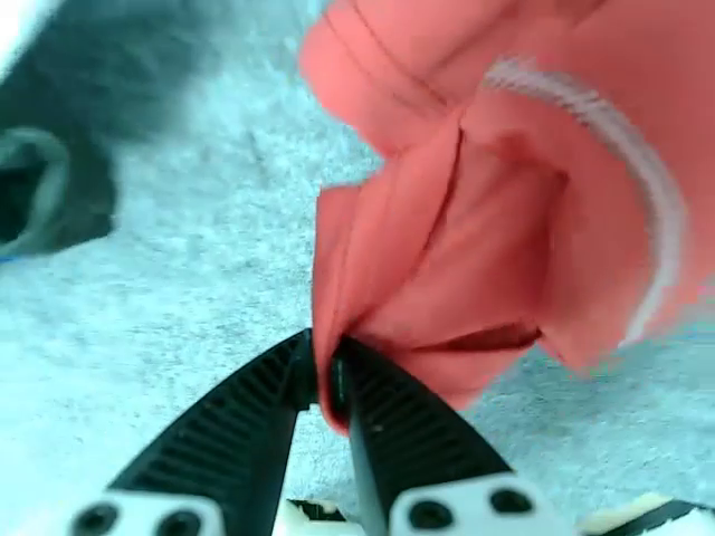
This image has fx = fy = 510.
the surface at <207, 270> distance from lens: 17.5 centimeters
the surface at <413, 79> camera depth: 12.5 centimeters
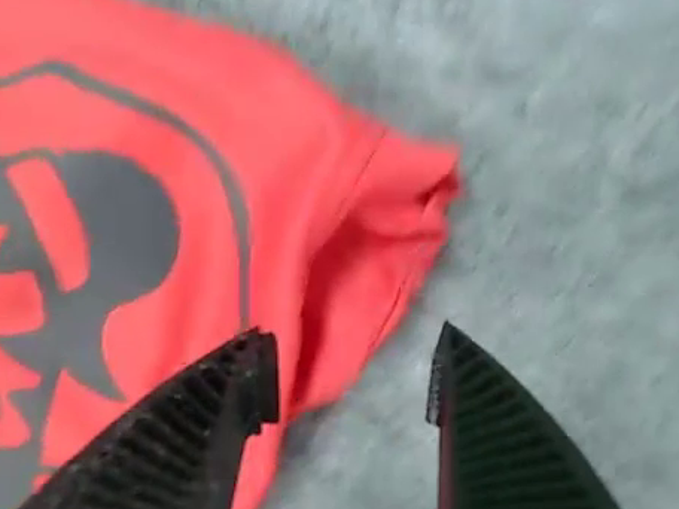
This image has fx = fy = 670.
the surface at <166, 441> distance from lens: 9.9 centimeters
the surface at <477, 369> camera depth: 11.9 centimeters
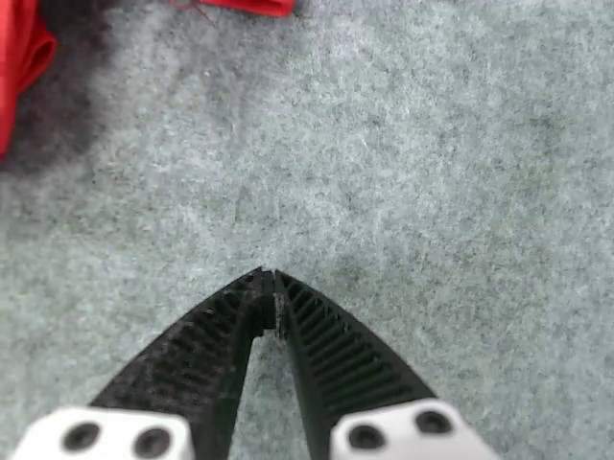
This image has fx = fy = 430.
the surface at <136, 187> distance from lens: 14.0 centimeters
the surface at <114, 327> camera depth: 13.6 centimeters
